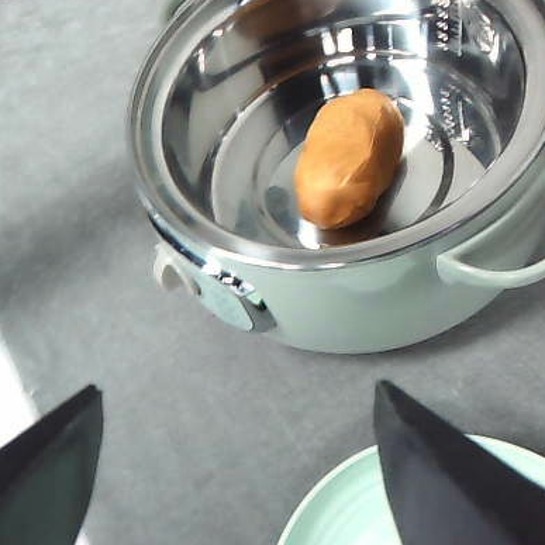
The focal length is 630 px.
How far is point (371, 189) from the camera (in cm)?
37.4
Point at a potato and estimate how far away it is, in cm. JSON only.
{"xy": [349, 159], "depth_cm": 36.6}
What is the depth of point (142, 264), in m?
0.497
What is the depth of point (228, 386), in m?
0.429
